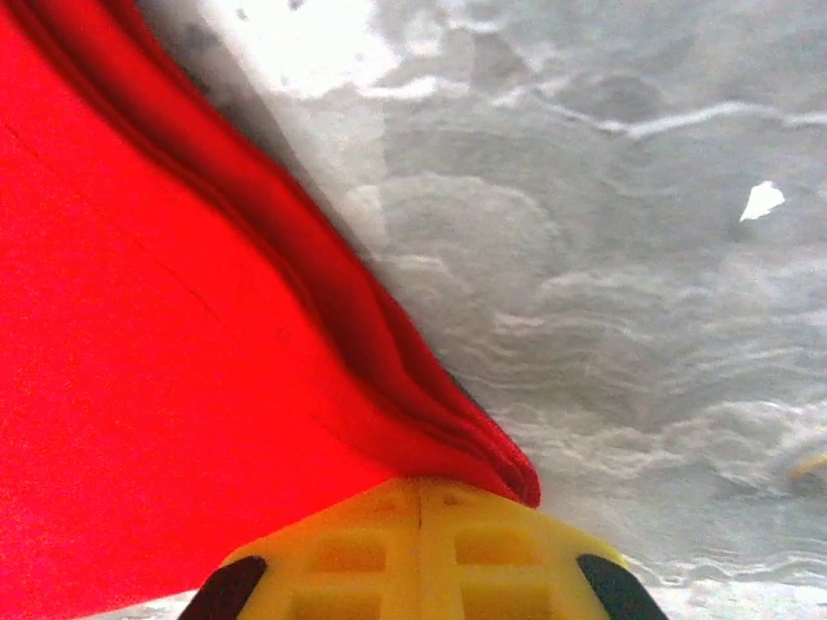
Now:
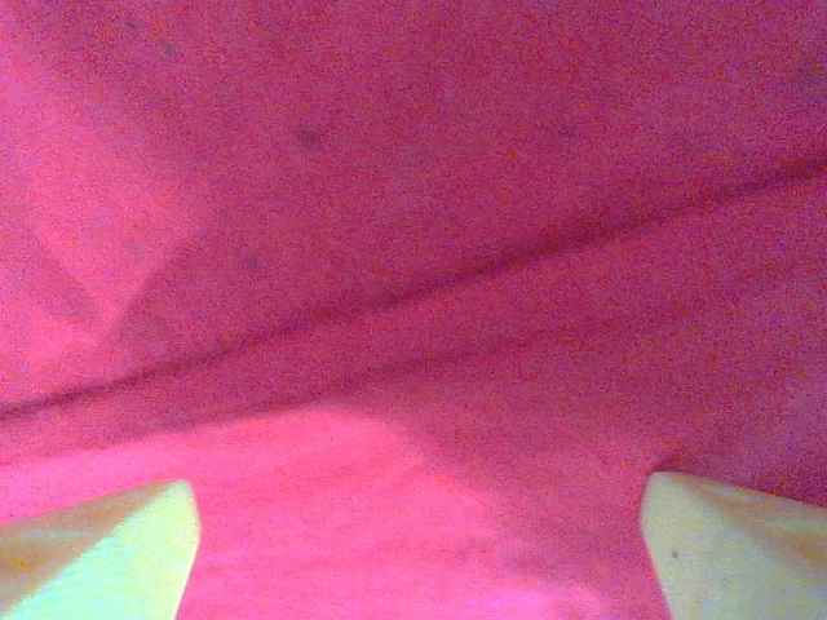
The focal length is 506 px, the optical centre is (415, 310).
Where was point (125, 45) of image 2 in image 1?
out of view
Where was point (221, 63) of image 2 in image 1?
out of view
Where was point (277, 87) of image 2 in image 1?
out of view
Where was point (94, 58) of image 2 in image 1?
out of view
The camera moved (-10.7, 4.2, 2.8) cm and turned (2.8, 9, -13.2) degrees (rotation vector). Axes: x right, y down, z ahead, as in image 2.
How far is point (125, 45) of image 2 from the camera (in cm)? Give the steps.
Same point in image 1: out of view, so can't triangulate
Depth by eye ~ 7.5 cm
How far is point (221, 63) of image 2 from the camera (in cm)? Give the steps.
Same point in image 1: out of view, so can't triangulate
Depth by eye ~ 7.4 cm
